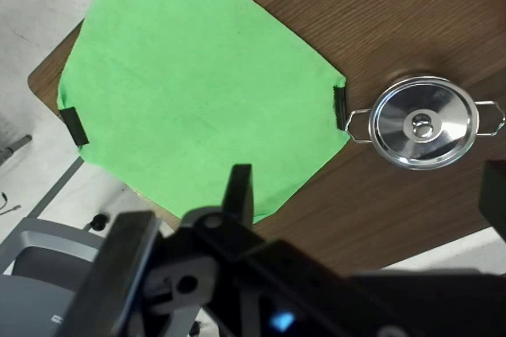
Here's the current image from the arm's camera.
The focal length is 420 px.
### Perspective aside, which is larger in reality, the lid seen at [424, 118] or the green towel seen at [197, 86]?
The green towel

### Taking the lid seen at [424, 118] as the fixed target, in which direction, right or left, must the green towel seen at [197, 86] travel within the frame?
Right

